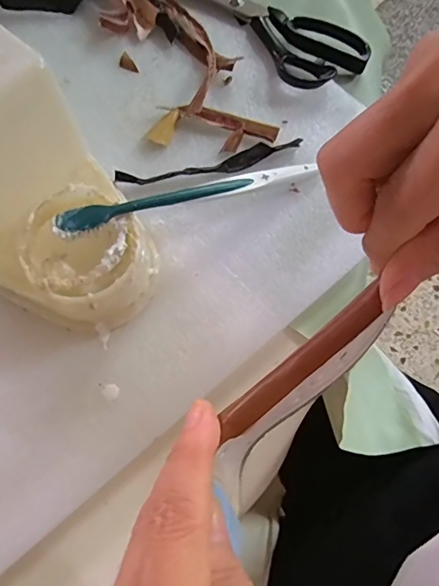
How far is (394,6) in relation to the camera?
4.588ft

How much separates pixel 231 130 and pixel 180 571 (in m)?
0.29

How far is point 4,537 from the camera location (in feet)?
0.81

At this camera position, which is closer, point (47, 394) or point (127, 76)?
point (47, 394)

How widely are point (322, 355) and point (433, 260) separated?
0.05 meters

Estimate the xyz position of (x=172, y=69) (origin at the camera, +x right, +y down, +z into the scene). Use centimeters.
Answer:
(-3.8, -17.9, 36.5)

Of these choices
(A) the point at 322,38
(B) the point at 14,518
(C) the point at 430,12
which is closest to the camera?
(B) the point at 14,518

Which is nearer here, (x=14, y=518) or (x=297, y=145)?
(x=14, y=518)

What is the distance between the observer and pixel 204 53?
0.37 m

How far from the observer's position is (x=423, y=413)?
0.43 meters

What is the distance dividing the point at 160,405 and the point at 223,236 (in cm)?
11.9

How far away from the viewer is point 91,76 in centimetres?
36.4

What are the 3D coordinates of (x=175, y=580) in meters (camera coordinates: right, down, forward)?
(-0.011, 0.075, 0.123)

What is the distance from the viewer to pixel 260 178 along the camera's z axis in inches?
12.07

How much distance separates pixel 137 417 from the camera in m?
0.27

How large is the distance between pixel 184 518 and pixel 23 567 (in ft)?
0.55

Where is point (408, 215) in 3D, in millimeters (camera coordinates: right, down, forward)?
(59, -24, 144)

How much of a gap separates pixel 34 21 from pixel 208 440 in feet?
1.28

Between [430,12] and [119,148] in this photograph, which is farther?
[430,12]

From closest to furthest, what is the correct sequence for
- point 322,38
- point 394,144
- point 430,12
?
point 394,144 < point 322,38 < point 430,12

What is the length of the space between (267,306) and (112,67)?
234mm

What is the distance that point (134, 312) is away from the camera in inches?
11.32

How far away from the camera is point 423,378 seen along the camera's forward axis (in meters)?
1.00
